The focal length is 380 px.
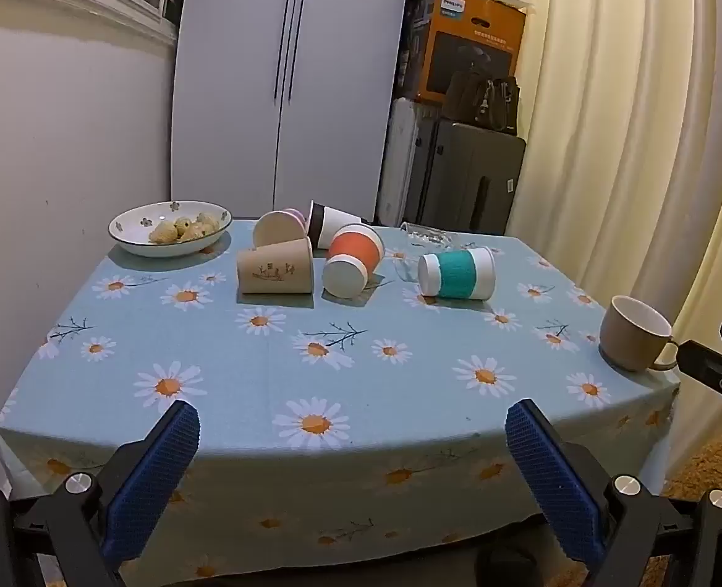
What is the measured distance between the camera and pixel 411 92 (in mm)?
1462

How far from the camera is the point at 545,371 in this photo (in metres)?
0.390

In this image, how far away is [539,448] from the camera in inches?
3.41

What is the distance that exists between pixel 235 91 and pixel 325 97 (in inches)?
15.85

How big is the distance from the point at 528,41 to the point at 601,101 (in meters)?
0.496

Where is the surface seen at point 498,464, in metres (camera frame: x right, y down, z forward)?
(0.135, 0.167, 0.331)

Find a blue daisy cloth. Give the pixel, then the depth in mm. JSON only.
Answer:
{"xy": [291, 367], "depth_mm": 345}

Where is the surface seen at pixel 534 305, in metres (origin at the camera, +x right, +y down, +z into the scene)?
(0.259, 0.017, 0.531)

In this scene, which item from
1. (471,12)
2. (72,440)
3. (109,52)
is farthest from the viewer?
(471,12)

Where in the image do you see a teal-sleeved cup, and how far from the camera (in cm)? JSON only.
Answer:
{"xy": [456, 273], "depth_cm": 47.6}

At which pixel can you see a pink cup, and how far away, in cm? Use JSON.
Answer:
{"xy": [280, 226], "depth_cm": 51.2}

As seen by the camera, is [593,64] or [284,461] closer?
[284,461]

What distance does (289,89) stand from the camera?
1500 millimetres

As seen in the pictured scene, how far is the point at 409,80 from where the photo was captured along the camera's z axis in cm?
147.6

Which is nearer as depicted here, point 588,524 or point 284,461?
point 588,524

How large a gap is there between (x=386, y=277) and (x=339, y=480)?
0.312 metres

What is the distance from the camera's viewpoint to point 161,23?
1.080 metres

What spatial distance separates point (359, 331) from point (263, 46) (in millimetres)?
1527

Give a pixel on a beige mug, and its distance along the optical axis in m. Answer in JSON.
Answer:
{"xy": [635, 333], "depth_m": 0.374}

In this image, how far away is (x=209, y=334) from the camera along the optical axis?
0.368 metres

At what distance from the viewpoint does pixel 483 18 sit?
121.8 centimetres

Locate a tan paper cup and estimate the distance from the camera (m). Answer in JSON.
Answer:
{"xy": [276, 269], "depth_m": 0.423}

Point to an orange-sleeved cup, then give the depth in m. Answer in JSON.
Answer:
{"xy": [353, 260], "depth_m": 0.450}
